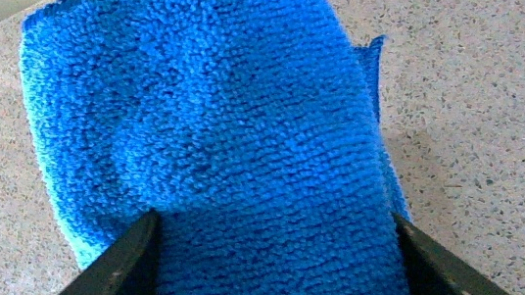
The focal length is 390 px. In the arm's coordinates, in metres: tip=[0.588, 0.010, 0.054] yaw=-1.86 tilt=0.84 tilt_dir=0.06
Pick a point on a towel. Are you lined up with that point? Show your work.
Towel: at (213, 150)
Where the gripper would land if lowered straight down: (267, 228)
Error right in the picture ≈ -0.007 m
Error up in the picture ≈ 0.017 m
Picture right, in the arm's axes = (cos(yaw), sin(yaw)) = (cos(-1.86), sin(-1.86)) = (-0.285, -0.958)
Picture up, in the arm's axes = (-sin(yaw), cos(yaw)) = (0.958, -0.285)
Move = error right × picture right + error up × picture up = -0.007 × (-0.285, -0.958) + 0.017 × (0.958, -0.285) = (0.018, 0.002) m
Goal = tip + move = (0.588, 0.010) + (0.018, 0.002) = (0.606, 0.012) m
Distance to move = √(0.018² + 0.002²) = 0.018 m
Lined up (within 0.02 m)? 0.018 < 0.02, so yes
